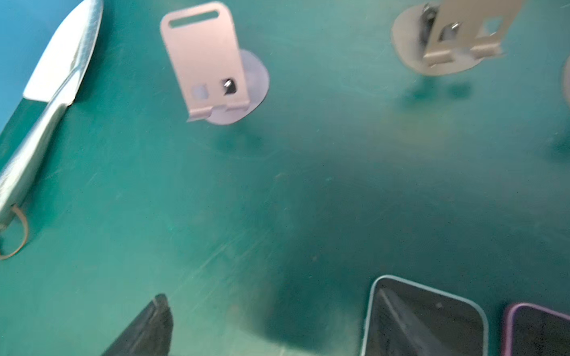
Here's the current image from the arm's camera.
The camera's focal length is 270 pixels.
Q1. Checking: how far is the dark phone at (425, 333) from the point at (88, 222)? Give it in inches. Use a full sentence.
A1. Measured in 3D, the distance from the dark phone at (425, 333) to the point at (88, 222) is 11.5 inches.

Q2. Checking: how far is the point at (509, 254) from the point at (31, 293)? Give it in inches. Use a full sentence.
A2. Measured in 3D, the distance from the point at (509, 254) to the point at (31, 293) is 15.8 inches.

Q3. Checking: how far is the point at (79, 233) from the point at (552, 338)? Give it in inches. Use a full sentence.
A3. Measured in 3D, the distance from the point at (79, 233) to the point at (552, 338) is 14.8 inches.

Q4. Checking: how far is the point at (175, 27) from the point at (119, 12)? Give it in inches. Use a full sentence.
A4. Measured in 3D, the distance from the point at (175, 27) to the point at (119, 12) is 8.5 inches.

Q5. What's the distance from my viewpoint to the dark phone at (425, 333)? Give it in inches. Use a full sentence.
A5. Looking through the camera, the dark phone at (425, 333) is about 3.1 inches away.

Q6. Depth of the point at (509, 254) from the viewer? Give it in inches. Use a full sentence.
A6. From the lens, the point at (509, 254) is about 8.3 inches away.

